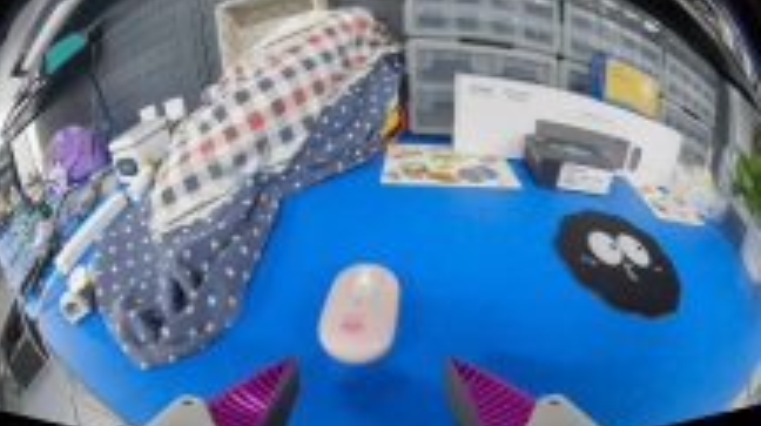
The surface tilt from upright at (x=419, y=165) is 89°.
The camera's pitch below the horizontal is 34°.
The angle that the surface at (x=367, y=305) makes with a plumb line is 77°.
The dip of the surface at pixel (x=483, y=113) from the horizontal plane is 88°.
